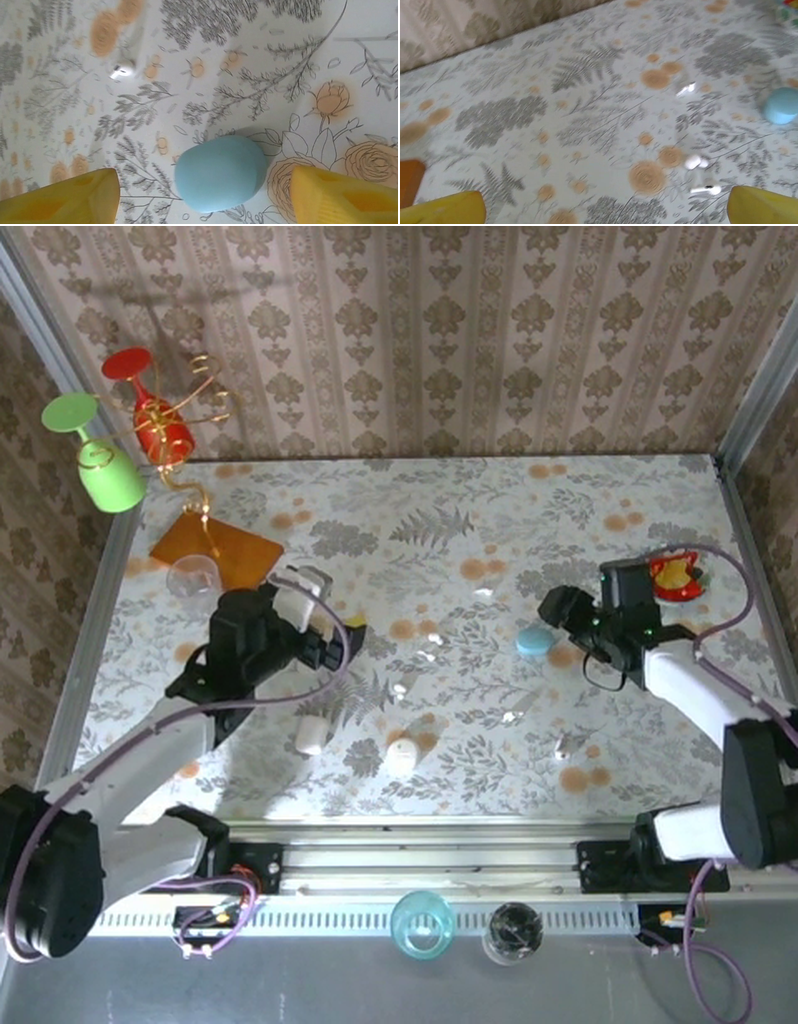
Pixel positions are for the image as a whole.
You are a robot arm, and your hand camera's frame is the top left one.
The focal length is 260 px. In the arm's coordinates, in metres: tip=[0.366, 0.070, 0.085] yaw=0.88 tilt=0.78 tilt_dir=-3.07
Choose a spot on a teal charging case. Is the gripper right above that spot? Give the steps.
Teal charging case: pixel (220, 172)
Where the gripper would land: (276, 149)
Error right in the picture ≈ -0.025 m
Error up in the picture ≈ -0.012 m
Picture right, in the arm's axes = (cos(yaw), sin(yaw)) = (cos(0.88), sin(0.88)) = (0.637, 0.771)
Picture up, in the arm's axes = (-sin(yaw), cos(yaw)) = (-0.771, 0.637)
Move = error right × picture right + error up × picture up = -0.025 × (0.637, 0.771) + (-0.012) × (-0.771, 0.637) = (-0.007, -0.027) m
Goal = tip + move = (0.366, 0.070) + (-0.007, -0.027) = (0.359, 0.043) m
Distance to move = √((-0.007)² + (-0.027)²) = 0.028 m
Lined up (within 0.02 m)? 0.028 ≥ 0.02, so no
